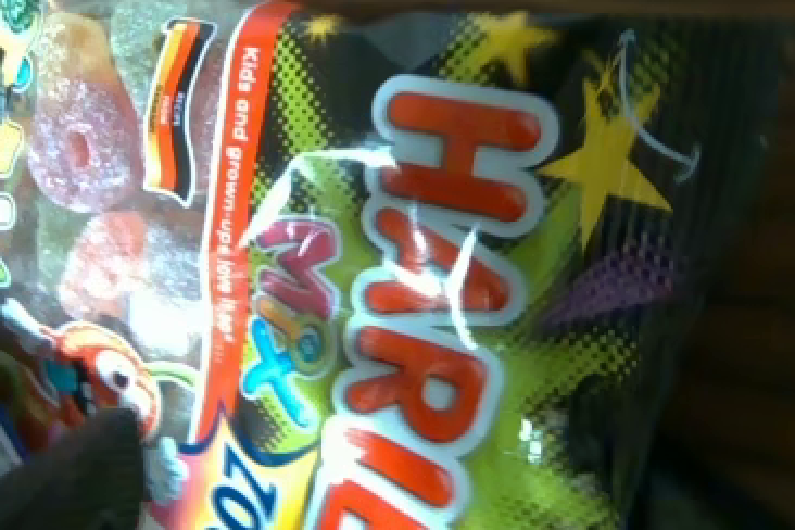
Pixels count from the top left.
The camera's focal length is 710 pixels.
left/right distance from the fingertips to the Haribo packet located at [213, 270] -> left: 2.2 cm
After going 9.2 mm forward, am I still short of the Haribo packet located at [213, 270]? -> yes
